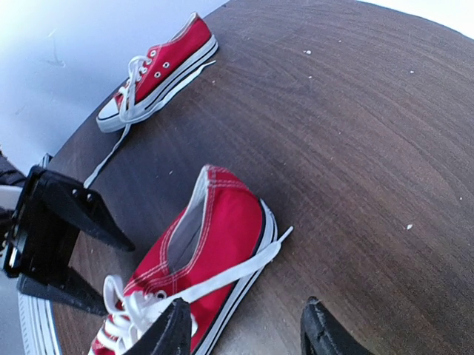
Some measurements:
Prompt: Should the jaws be shifted right to match up with the shoe at (206, 262)?
Response: Nope.

Prompt: remaining TCP advance to the shoe at (206, 262)? (Unit: cm)
Response: 6.9 cm.

